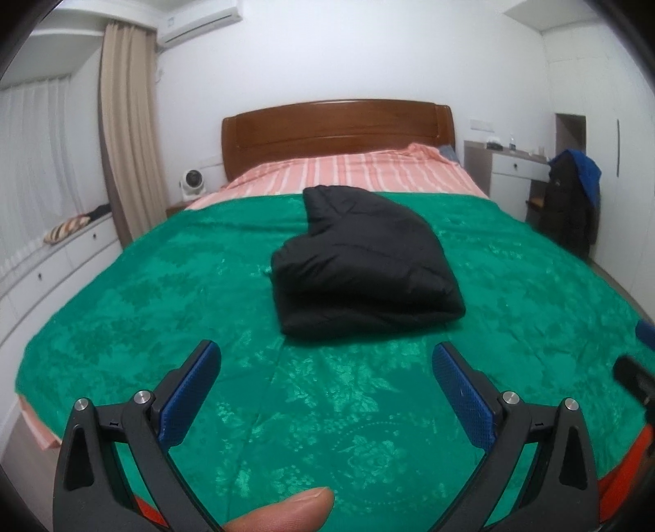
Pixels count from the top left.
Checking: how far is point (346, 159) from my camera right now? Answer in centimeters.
167.5 cm
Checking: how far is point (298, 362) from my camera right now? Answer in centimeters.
33.6 cm
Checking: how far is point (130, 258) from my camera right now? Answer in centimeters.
71.4 cm
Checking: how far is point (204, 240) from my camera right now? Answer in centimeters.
77.5 cm
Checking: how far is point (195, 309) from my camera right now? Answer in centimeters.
45.2 cm
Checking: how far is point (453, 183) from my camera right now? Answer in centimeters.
140.5 cm
